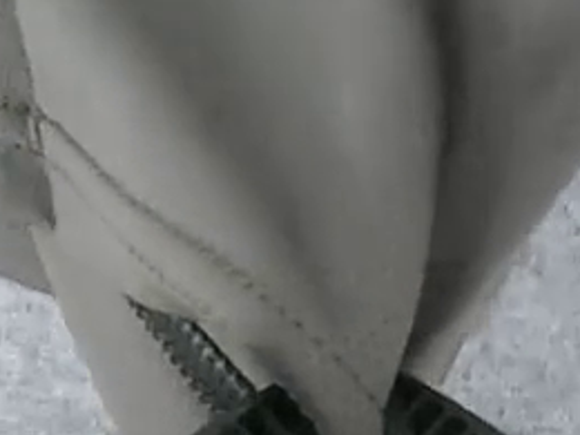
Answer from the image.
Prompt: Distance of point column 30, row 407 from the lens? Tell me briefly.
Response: About 25.3cm from the camera.

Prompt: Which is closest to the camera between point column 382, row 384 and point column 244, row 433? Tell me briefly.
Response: Point column 244, row 433 sits closer.

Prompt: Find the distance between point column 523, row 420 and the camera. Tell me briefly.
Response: Around 23.5cm.

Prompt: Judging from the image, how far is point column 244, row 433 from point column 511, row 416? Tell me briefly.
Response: My estimate is 13.5cm.

